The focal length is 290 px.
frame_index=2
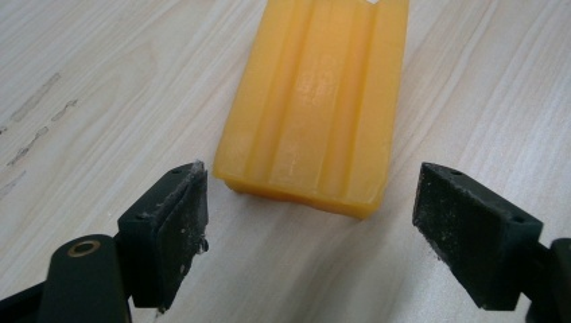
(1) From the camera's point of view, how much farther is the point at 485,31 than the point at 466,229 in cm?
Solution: About 9.5 centimetres
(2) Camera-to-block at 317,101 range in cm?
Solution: About 13.0 centimetres
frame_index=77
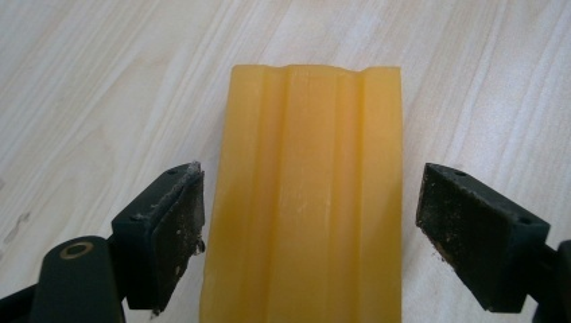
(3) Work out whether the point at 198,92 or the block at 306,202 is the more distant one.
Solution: The point at 198,92
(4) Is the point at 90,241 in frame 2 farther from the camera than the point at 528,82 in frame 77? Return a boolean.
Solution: False
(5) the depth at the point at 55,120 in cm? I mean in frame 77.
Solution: About 16.6 centimetres
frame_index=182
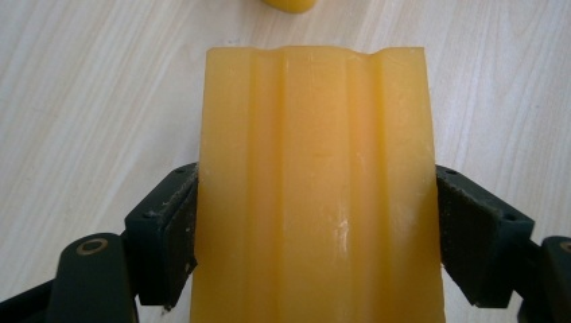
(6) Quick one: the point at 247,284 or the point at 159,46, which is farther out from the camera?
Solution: The point at 159,46
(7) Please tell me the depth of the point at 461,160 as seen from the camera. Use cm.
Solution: About 16.1 centimetres
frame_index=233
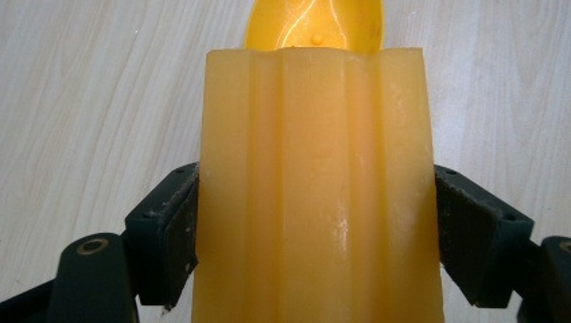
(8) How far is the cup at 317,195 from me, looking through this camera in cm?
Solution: About 7.7 centimetres
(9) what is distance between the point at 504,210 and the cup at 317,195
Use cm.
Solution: About 4.3 centimetres
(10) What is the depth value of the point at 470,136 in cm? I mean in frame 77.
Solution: About 13.8 centimetres
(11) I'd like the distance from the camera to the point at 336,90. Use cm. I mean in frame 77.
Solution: About 11.9 centimetres
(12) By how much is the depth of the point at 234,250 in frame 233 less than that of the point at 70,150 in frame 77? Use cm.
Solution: 8.3 centimetres
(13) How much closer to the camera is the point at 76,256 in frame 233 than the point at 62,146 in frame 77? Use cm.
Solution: 10.2 centimetres
